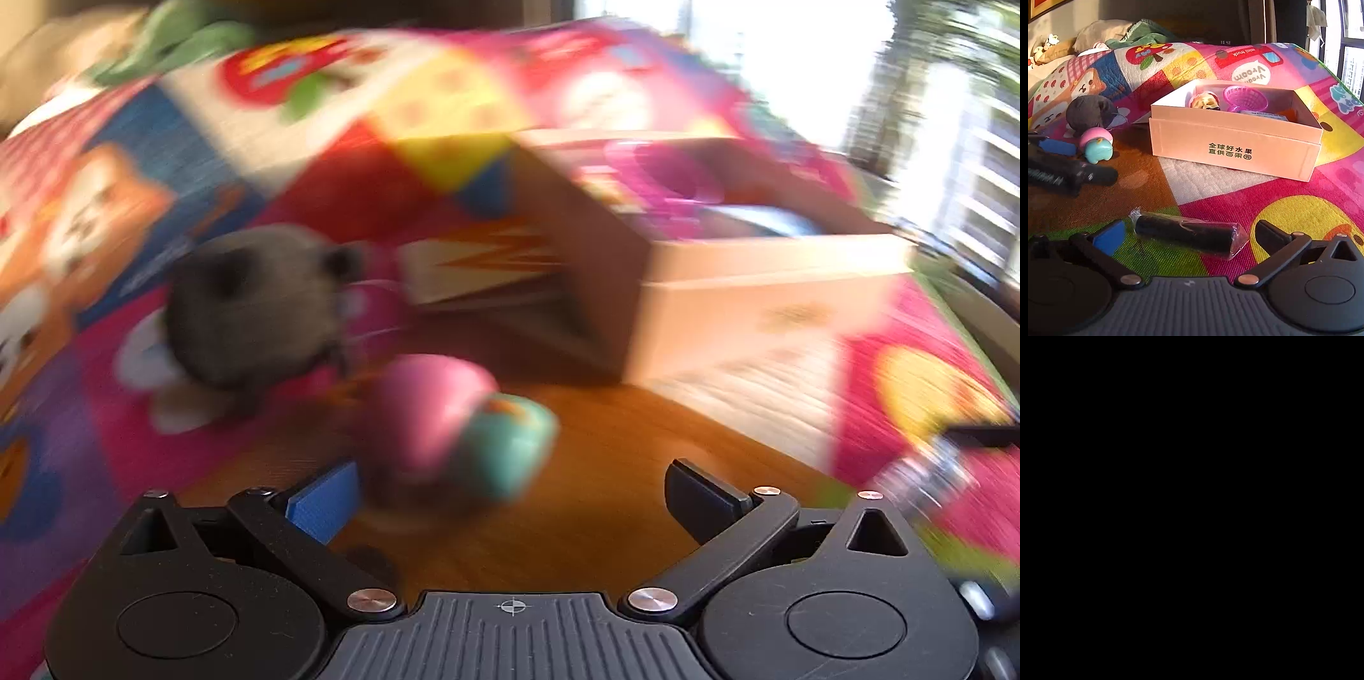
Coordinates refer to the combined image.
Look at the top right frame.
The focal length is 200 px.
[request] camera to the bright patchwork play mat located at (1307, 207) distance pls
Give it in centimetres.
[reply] 18.3
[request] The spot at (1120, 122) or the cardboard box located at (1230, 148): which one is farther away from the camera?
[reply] spot at (1120, 122)
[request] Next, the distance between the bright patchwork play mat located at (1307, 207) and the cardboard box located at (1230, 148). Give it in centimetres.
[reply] 10.8
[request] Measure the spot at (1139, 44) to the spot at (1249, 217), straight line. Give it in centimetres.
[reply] 96.7
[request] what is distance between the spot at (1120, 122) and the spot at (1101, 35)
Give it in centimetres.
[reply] 92.7
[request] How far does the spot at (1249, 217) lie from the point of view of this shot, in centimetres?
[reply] 17.7
